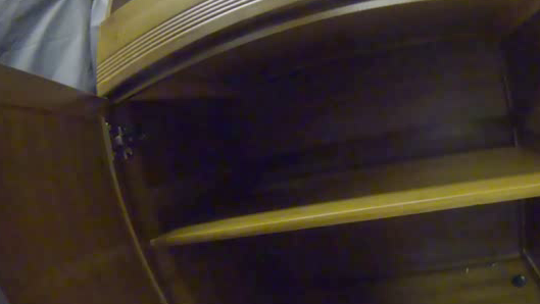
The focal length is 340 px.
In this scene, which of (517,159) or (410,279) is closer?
(517,159)

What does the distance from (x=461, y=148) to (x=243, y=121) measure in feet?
1.456

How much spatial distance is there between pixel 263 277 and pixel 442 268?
0.392m

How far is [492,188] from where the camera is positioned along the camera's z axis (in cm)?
23.2

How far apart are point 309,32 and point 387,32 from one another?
0.392ft

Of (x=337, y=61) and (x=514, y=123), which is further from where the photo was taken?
(x=337, y=61)

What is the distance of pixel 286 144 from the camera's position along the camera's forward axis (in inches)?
26.49

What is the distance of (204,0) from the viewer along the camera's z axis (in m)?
0.332

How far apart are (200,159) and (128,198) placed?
19.0 centimetres

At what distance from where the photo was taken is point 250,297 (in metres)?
0.598

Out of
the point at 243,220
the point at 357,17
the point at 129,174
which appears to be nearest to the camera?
the point at 357,17

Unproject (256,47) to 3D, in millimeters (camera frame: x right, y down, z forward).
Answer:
(-24, -138, 370)

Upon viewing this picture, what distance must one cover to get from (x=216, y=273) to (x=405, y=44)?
552 mm

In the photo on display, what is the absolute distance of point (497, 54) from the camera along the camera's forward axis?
473 millimetres

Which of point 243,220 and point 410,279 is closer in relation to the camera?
point 243,220

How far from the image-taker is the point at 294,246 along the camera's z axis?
704 millimetres

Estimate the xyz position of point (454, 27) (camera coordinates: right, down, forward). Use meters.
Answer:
(0.227, -0.211, 0.372)

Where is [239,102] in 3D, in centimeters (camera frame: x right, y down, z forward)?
(-7.0, -12.0, 70.0)

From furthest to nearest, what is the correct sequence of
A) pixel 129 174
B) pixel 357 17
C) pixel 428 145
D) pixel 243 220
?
pixel 428 145, pixel 129 174, pixel 243 220, pixel 357 17

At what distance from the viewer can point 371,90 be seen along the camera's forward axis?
1.926 ft

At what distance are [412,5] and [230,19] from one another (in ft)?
0.580

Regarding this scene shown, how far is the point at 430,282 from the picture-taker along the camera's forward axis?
0.538 metres

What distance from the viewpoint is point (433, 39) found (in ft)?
1.516
